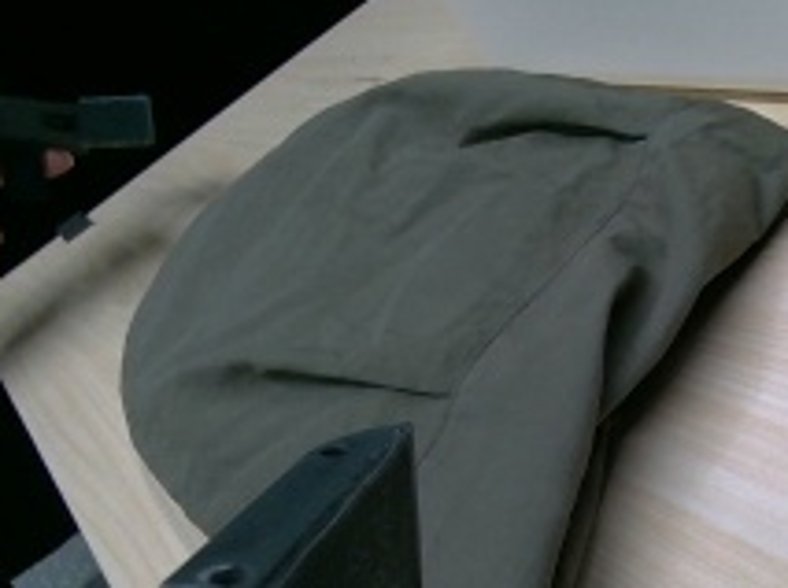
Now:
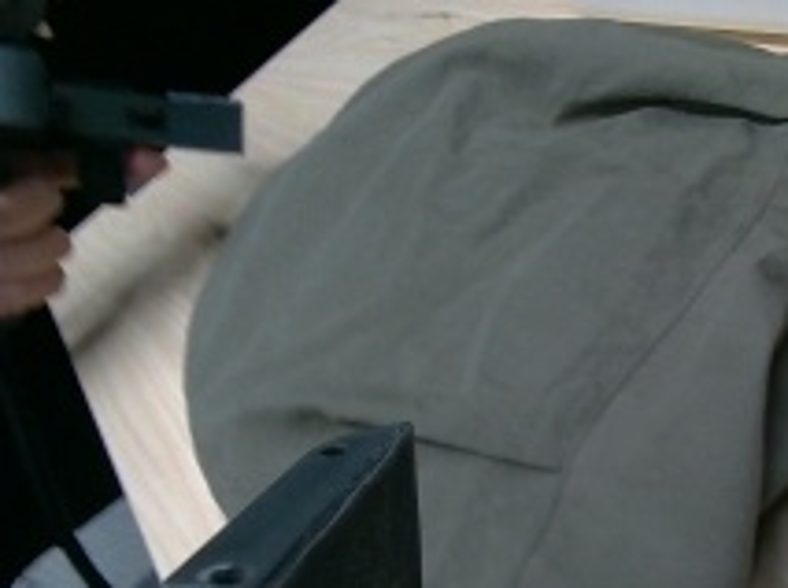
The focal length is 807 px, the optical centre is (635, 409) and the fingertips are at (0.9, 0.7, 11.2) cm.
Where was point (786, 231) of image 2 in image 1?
[638, 219]
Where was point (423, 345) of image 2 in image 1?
[341, 316]
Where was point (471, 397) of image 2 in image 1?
[379, 348]
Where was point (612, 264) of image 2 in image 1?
[498, 246]
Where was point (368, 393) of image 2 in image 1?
[293, 351]
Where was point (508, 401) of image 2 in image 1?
[409, 347]
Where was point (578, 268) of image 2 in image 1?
[471, 250]
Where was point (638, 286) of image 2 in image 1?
[518, 261]
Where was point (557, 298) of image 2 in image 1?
[453, 272]
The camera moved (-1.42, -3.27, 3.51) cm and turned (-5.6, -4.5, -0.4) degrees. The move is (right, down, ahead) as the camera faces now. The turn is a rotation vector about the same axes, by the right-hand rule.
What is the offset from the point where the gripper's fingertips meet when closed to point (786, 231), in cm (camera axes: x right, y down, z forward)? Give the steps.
Match in image 1: (638, 219)
Lens distortion: small
Without the rotation = (638, 219) rotated by (5.6, 4.5, 0.4) degrees = (704, 133)
Shift in y = 133 - 231 = -98 px
Pixels from centre = 133 - 409 = -276 px
Depth = (focal length * move down - pixels from centre * move ahead) / shift = (807 * (-3.27) - (-276) * 3.51) / (-98) = (-2638.89 - (-968.76)) / (-98) = -1670.13 / (-98) = 17.0 cm
Right of the camera = (x - centre x) * depth / focal length = (786 - 635) * 17.0 / 807 = 3.2 cm
Down from the camera = (y - centre y) * depth / focal length = (231 - 409) * 17.0 / 807 = -3.7 cm
From the fingertips = (right, down, depth) - fingertips = (3.2, -3.7, 17.0) - (0.9, 0.7, 11.2) = (2.3, -4.4, 5.8) cm
Is that point where the fingertips would close? no
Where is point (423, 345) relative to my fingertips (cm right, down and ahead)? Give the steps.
Match in image 1: (341, 316)
Lens distortion: small
Without the rotation = (341, 316) rotated by (5.6, 4.5, 0.4) degrees = (408, 236)
Shift in y = 236 - 345 = -109 px
Pixels from centre = 236 - 409 = -173 px
Depth = (focal length * move down - pixels from centre * move ahead) / shift = (807 * (-3.27) - (-173) * 3.51) / (-109) = (-2638.89 - (-607.23)) / (-109) = -2031.66 / (-109) = 18.6 cm
Right of the camera = (x - centre x) * depth / focal length = (423 - 635) * 18.6 / 807 = -4.9 cm
Down from the camera = (y - centre y) * depth / focal length = (345 - 409) * 18.6 / 807 = -1.5 cm
From the fingertips = (right, down, depth) - fingertips = (-4.9, -1.5, 18.6) - (0.9, 0.7, 11.2) = (-5.8, -2.2, 7.4) cm
Is that point where the fingertips would close? no
